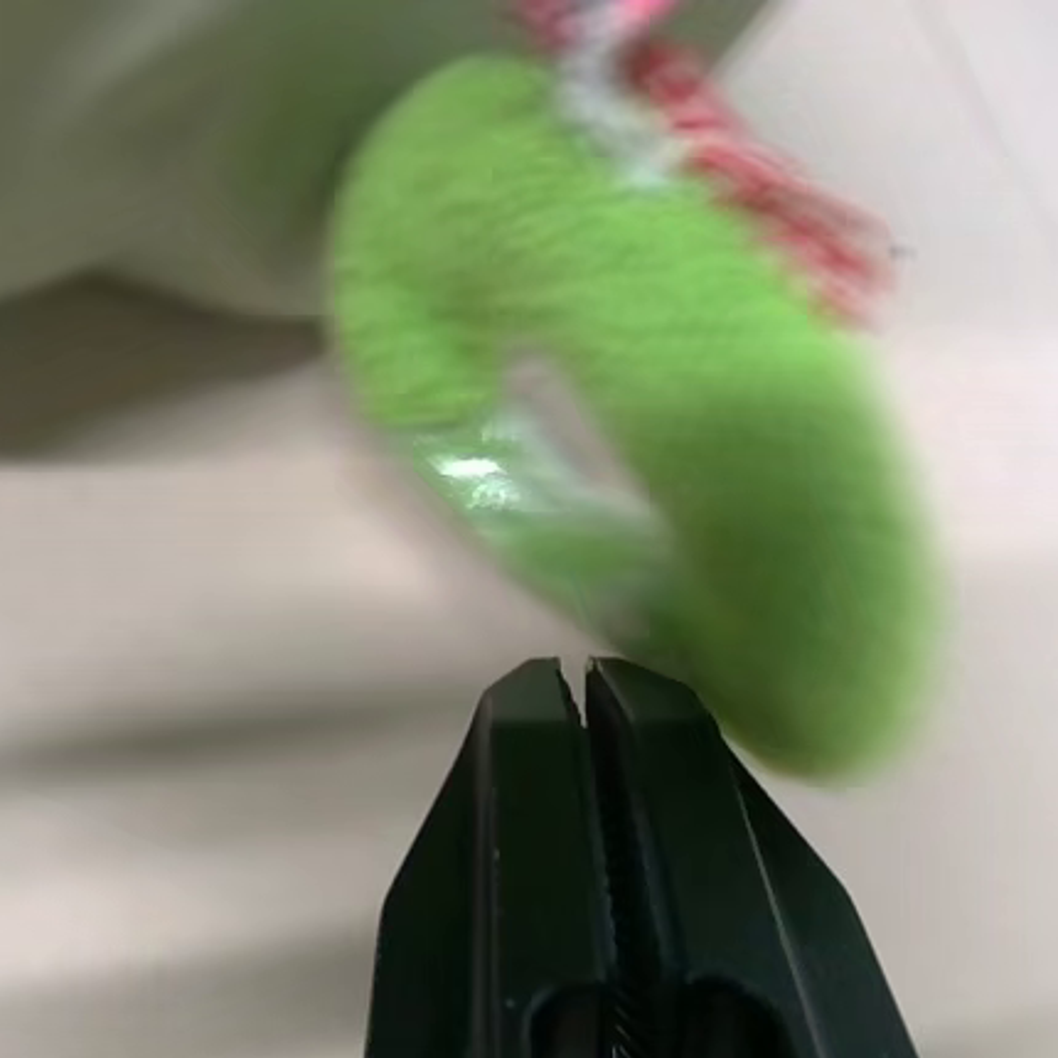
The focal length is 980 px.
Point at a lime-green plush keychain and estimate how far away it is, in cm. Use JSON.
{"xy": [763, 572], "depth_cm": 7.9}
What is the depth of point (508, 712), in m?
0.08
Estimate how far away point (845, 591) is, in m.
0.08
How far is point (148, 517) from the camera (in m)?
0.14
